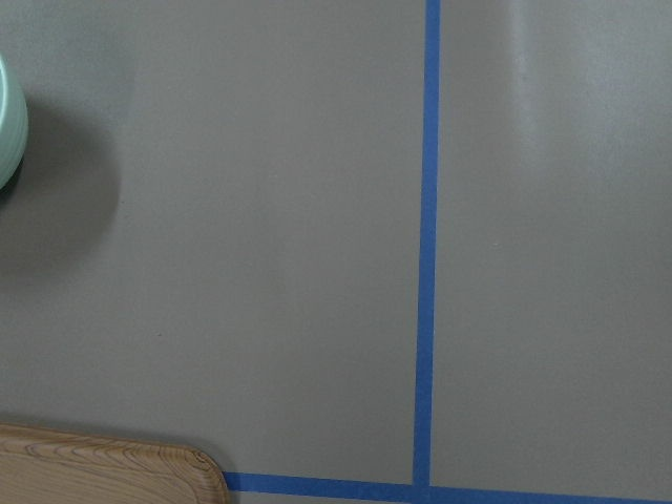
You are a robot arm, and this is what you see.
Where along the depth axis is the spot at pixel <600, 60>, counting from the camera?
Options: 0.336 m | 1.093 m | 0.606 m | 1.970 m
0.336 m
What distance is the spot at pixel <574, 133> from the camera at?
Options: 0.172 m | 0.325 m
0.325 m
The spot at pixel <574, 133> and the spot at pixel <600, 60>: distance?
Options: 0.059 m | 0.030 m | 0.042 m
0.059 m
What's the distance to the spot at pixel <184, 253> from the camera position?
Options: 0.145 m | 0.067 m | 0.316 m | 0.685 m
0.316 m
